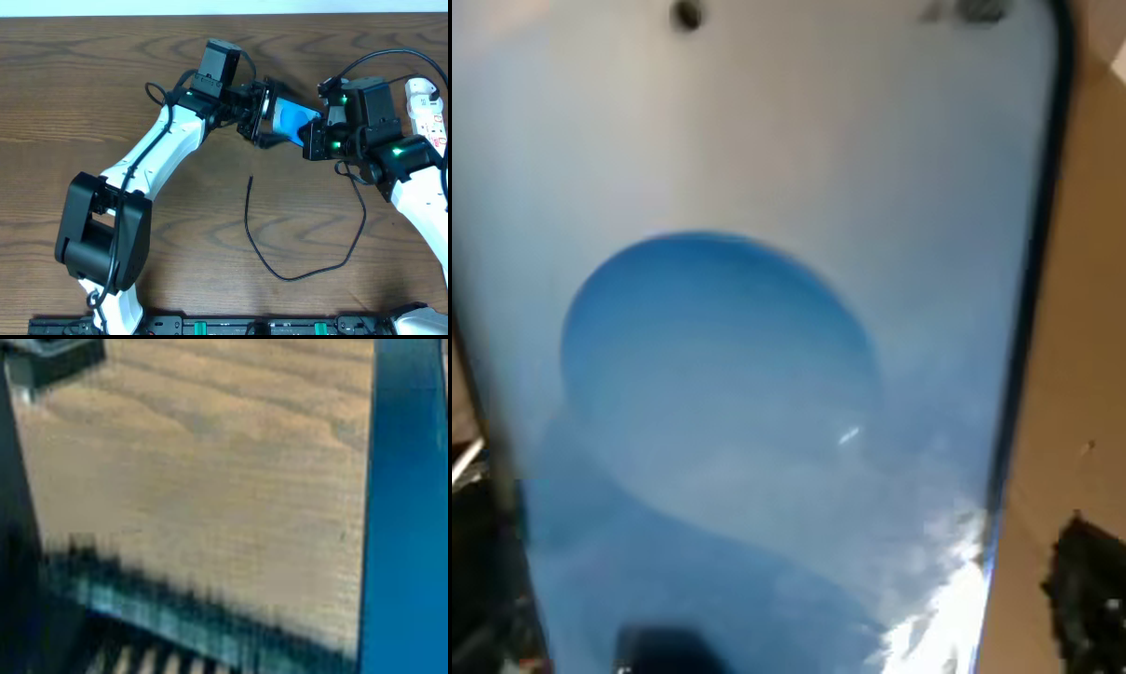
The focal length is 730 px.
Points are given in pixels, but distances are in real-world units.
Query: How far is the point at <61, 470> away from the point at <282, 465>? Reply in plain English.
Result: Going straight from the point at <61, 470> to the point at <282, 465> covers 134 millimetres.
Query: How far is the point at <309, 652> from me, looking through this camera? Reply in plain English.
Result: The camera sees the point at <309, 652> at a depth of 126 millimetres.
Query: Estimate the distance from the camera to the point at <322, 589>. Reply in plain English.
Result: The photo places the point at <322, 589> at a depth of 302 millimetres.
Query: What is the distance between the point at <185, 382> and the point at <309, 652>, measured point to point? Reply in plain English.
Result: The vector from the point at <185, 382> to the point at <309, 652> has a length of 251 millimetres.
Query: Judging from the image, how far is the point at <5, 428> from the point at <79, 511>? Reply in plain English.
Result: Going straight from the point at <5, 428> to the point at <79, 511> covers 255 millimetres.
